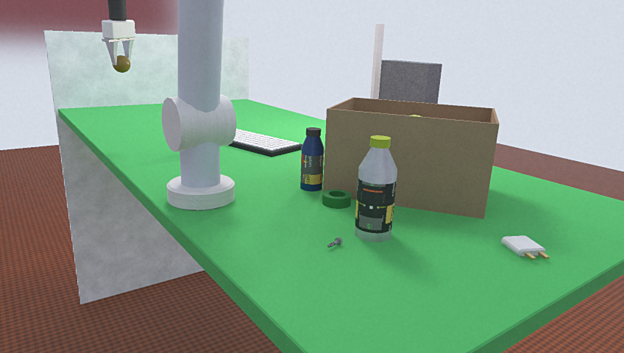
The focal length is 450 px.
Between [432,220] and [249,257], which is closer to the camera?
[249,257]

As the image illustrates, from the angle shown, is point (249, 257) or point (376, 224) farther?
point (376, 224)

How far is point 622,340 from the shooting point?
185.4cm

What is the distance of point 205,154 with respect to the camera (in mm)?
774

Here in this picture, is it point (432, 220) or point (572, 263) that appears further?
point (432, 220)

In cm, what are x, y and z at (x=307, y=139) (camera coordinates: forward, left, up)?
(88.0, 0.9, 7.3)

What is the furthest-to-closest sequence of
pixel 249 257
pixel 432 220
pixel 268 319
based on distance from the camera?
pixel 432 220 → pixel 249 257 → pixel 268 319

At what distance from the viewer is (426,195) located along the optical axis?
0.814 metres

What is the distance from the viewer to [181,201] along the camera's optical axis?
0.772m

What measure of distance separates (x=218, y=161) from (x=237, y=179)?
0.519 ft

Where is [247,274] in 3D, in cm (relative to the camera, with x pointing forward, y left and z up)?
(57.8, 8.3, -12.7)

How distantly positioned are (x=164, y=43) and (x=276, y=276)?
5.185 feet

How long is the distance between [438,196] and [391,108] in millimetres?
264

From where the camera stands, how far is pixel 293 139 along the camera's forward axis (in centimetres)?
135.2

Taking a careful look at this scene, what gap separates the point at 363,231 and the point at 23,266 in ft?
7.270

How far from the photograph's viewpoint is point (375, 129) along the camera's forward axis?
812 mm

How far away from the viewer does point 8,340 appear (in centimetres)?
171.5

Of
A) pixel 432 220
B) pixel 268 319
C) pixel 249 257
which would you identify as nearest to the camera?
pixel 268 319

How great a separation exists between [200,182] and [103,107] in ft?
3.959

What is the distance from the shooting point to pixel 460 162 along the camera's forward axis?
0.779 metres

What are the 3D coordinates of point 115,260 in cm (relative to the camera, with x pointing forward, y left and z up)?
(199.9, 87.5, -37.6)

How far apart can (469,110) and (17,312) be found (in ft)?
6.454

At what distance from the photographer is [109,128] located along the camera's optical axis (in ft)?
4.614
